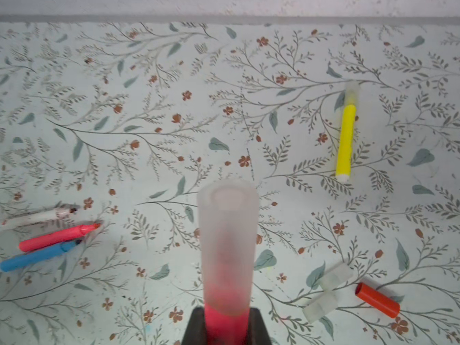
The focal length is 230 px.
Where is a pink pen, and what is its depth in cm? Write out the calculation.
Pixel: (69, 234)
Edge pixels: (19, 247), (99, 226)
Size in the image = √((99 - 19)² + (247 - 226)²) = 83 px
Actual size ≈ 11.6 cm
Depth = focal length · actual size / size in the image = 230 · 11.6 / 83 = 32.1 cm
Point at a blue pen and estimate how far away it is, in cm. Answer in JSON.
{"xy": [21, 261], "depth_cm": 31.2}
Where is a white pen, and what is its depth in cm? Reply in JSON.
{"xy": [60, 212], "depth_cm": 32.5}
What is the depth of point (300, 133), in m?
0.314
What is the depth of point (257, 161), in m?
0.313
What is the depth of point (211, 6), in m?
0.413
